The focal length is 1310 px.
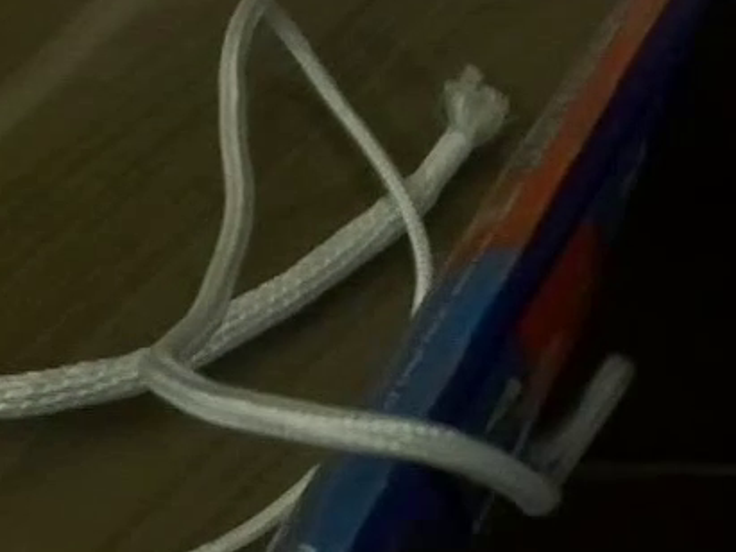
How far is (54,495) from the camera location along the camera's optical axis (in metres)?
0.420

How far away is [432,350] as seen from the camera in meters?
0.215

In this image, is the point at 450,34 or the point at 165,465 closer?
the point at 165,465

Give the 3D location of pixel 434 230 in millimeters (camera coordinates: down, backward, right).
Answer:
(-15, -447, 23)

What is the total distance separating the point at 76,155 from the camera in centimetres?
44.0

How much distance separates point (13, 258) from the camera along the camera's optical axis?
432 millimetres

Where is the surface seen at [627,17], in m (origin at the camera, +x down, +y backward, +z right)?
(-0.045, -0.230, 0.046)

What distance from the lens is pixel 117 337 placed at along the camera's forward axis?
1.415 ft

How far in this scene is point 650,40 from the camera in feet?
0.734

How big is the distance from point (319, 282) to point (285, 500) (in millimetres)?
71

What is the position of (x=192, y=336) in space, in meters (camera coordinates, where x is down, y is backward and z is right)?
(0.019, -0.422, -0.054)

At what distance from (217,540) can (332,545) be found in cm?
22.7

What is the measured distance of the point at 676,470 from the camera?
1.420ft

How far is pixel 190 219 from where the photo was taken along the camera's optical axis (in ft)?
1.443

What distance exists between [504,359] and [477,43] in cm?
26.4

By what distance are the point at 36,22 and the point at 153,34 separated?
0.036 metres

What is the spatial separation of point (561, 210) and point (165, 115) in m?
0.251

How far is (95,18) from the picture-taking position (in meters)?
0.448

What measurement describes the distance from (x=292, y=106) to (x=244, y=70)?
1.9 centimetres
